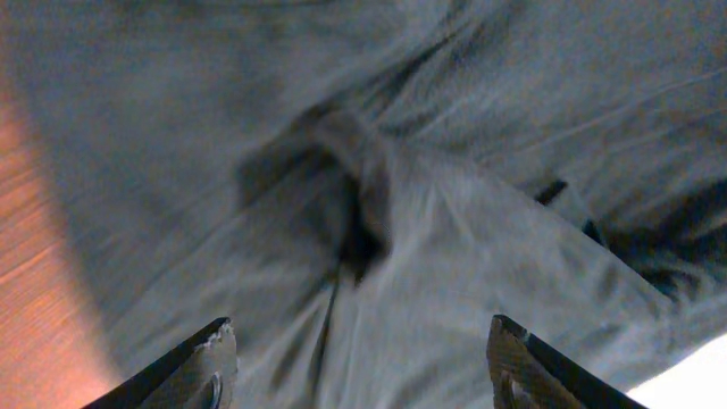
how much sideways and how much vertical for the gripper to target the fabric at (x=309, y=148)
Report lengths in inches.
Go 0.9in left and 1.0in up.
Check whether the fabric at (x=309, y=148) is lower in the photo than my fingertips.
No.
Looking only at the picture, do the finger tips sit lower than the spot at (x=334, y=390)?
No.
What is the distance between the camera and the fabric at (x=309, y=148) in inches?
About 6.2in.
